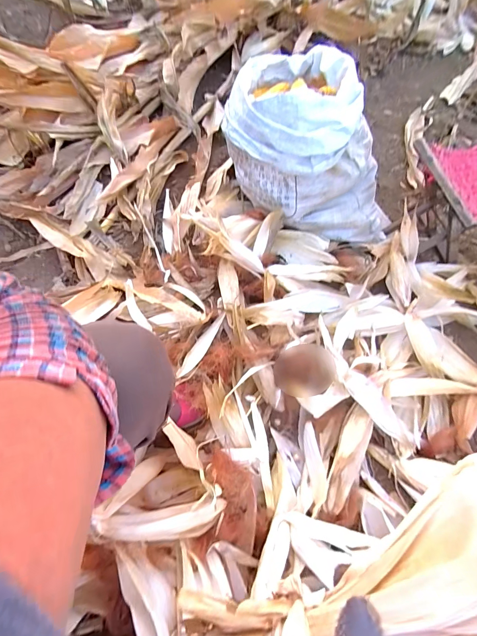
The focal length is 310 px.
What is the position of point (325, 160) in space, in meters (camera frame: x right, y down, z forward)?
(0.198, -0.357, 0.695)

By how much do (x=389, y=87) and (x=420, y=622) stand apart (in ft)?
6.278

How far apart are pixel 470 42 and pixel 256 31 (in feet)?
4.229

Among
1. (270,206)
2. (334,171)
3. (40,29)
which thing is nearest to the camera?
(334,171)

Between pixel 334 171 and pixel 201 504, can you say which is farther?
pixel 334 171

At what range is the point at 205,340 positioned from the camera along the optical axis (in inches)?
28.98

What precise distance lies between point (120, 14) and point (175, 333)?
161.0 centimetres

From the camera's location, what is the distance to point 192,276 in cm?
85.1

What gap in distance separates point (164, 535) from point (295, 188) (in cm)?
76.8

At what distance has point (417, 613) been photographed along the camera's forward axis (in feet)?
0.525

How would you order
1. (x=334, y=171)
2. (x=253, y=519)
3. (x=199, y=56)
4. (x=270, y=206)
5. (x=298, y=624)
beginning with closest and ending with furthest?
1. (x=298, y=624)
2. (x=253, y=519)
3. (x=334, y=171)
4. (x=270, y=206)
5. (x=199, y=56)

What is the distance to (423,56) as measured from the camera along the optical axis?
5.415 ft

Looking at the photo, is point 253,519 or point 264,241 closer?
point 253,519

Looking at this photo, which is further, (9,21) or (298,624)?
(9,21)

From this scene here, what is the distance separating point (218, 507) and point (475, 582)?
0.462 meters

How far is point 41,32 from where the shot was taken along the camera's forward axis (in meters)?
1.356

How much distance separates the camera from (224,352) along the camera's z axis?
69.8 centimetres

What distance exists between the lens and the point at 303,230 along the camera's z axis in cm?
88.5

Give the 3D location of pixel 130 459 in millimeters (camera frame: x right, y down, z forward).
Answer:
(-76, 99, 216)

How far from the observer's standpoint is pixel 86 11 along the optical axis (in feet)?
4.427

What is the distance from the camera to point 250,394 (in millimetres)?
726

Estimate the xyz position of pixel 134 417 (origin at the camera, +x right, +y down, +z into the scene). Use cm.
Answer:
(-10.6, 10.1, 31.2)

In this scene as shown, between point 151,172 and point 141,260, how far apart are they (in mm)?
360
